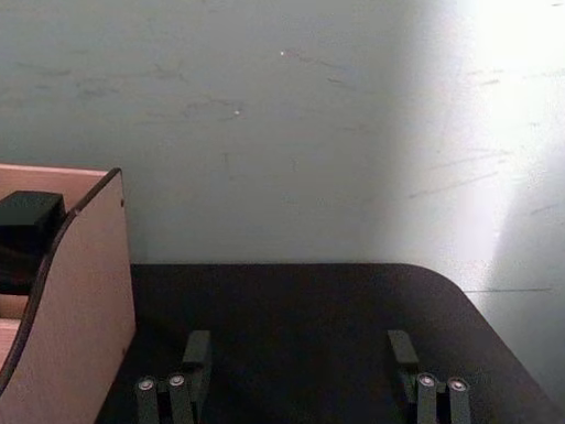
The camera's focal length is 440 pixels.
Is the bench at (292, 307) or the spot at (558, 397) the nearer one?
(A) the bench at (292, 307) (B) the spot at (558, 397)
(A)
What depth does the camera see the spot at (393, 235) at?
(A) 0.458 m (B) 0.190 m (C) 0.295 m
(A)
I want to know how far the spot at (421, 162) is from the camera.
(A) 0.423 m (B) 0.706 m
(A)
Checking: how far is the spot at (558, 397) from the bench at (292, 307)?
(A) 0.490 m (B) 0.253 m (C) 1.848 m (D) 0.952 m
(A)
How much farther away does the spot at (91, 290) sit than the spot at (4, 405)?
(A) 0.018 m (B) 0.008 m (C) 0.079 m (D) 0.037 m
(C)
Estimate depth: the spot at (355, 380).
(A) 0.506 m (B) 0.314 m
(B)
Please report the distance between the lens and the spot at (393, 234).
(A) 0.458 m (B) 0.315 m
(A)
